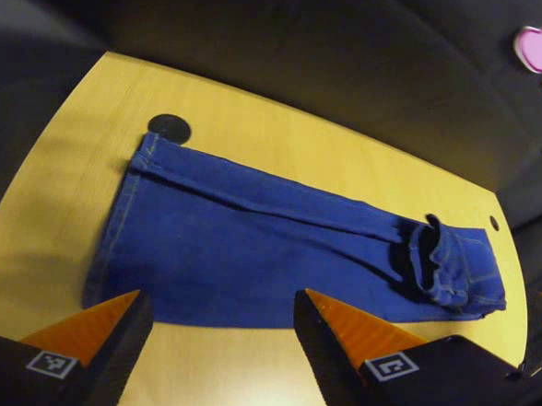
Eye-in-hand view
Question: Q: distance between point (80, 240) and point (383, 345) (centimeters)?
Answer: roughly 25.8 cm

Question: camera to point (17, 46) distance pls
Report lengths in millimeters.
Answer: roughly 218 mm

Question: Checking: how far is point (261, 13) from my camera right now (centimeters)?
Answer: roughly 26.7 cm

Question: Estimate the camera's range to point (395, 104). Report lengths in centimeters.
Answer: roughly 42.1 cm

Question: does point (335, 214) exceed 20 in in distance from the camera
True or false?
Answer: false

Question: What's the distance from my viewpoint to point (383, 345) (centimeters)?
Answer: roughly 9.6 cm

